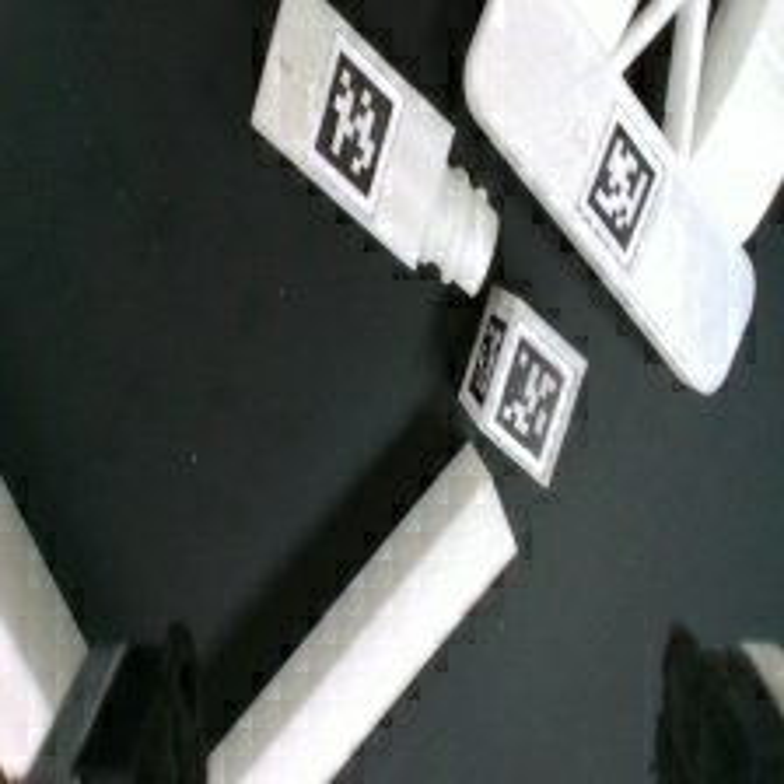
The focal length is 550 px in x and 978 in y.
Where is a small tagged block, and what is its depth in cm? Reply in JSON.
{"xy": [519, 386], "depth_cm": 20.1}
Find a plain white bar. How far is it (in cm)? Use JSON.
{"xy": [372, 642], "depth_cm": 20.4}
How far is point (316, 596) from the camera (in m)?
0.230
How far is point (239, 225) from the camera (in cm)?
21.0
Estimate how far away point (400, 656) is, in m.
0.206
